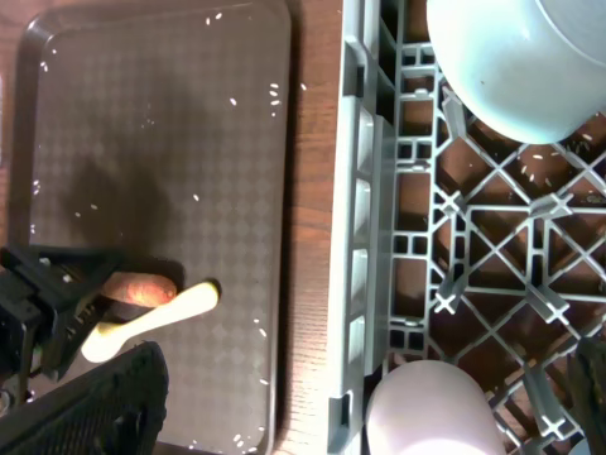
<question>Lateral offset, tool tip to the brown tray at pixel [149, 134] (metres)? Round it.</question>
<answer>Left by 0.19 m.</answer>
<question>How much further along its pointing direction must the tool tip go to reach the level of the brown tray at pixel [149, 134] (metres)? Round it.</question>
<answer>0.30 m.</answer>
